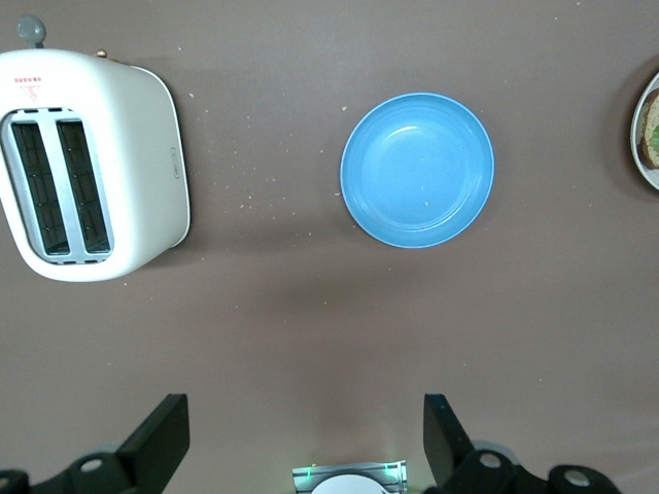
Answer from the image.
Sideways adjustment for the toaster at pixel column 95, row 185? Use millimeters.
Looks like 239 millimeters left.
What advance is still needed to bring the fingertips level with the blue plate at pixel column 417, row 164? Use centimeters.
37.7 centimeters or so.
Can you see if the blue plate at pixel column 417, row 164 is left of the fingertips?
No
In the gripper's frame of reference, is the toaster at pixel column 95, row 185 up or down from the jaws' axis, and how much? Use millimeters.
The TCP, moving up or down in the end effector's frame to center on the toaster at pixel column 95, row 185, needs to go 109 millimeters up.
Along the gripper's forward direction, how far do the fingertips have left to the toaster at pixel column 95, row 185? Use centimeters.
25.9 centimeters in the pointing direction.
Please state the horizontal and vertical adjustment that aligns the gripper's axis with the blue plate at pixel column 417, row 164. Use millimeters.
Move the gripper 121 millimeters right and 145 millimeters up.
